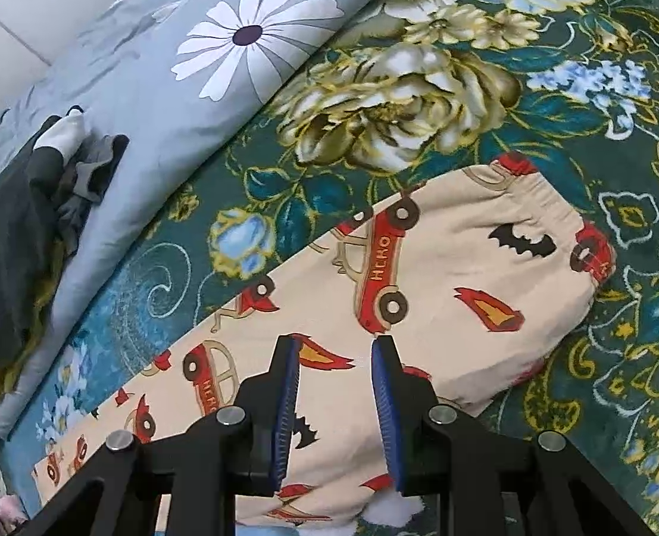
1. depth of the grey-blue daisy quilt at (215, 40)
Options: 81 centimeters | 38 centimeters
38 centimeters
2. Which lies at the greater depth: the pants at (453, 284) or pixel (118, 190)?
Options: the pants at (453, 284) | pixel (118, 190)
pixel (118, 190)
3. Camera-to-pixel (624, 139) range?
Options: 61 centimeters | 101 centimeters | 37 centimeters | 22 centimeters
22 centimeters
4. I'd like the distance from the camera to pixel (358, 155).
Options: 16 centimeters | 31 centimeters | 61 centimeters
31 centimeters
5. I'd like the distance from the camera to pixel (469, 224).
Options: 15 centimeters | 24 centimeters
24 centimeters
6. What's the camera's distance to pixel (197, 25)?
Options: 19 centimeters | 41 centimeters | 87 centimeters
41 centimeters
7. If you stretched a string from pixel (624, 139) straight to pixel (358, 155), how long would it be?
Options: 24 centimeters | 12 centimeters | 99 centimeters | 49 centimeters
24 centimeters
8. Estimate the camera's range to pixel (590, 314).
Options: 53 centimeters | 33 centimeters | 20 centimeters
20 centimeters
